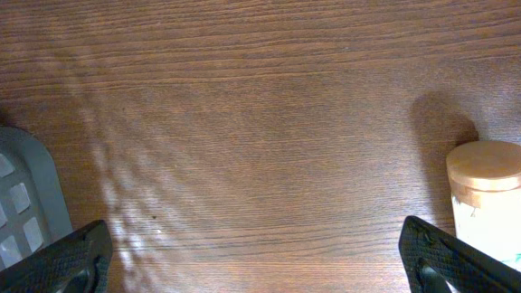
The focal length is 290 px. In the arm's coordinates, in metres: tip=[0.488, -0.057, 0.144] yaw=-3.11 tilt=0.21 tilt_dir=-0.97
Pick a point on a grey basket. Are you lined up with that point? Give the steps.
Grey basket: at (18, 217)
Where the gripper would land: (278, 121)
Offset right in the picture ≈ -0.192 m
Offset up in the picture ≈ -0.068 m
Picture right, in the arm's axes = (cos(yaw), sin(yaw)) = (cos(-3.11), sin(-3.11)) = (-1.000, -0.032)
Picture up, in the arm's axes = (-sin(yaw), cos(yaw)) = (0.032, -1.000)
Move = offset right × picture right + offset up × picture up = -0.192 × (-1.000, -0.032) + (-0.068) × (0.032, -1.000) = (0.190, 0.074) m
Goal = tip + move = (0.488, -0.057) + (0.190, 0.074) = (0.678, 0.017) m
Distance to move = √(0.190² + 0.074²) = 0.204 m
Lined up (within 0.02 m)? 0.204 ≥ 0.02, so no
